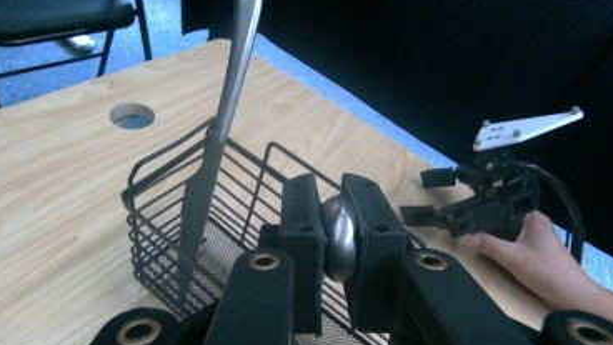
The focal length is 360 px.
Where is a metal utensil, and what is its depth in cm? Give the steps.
Location: (340, 239)
Edge pixels: (337, 195), (343, 282)
Size in pixels = sqrt((343 - 337)**2 + (282 - 195)**2) = 87 px
Actual size ~ 2.2 cm
Depth = focal length * actual size / size in pixels = 360 * 2.2 / 87 = 9.1 cm
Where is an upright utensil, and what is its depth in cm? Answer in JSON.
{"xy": [217, 134], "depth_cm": 24.0}
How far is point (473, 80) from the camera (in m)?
1.125
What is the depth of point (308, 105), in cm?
53.4
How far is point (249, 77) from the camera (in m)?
0.545
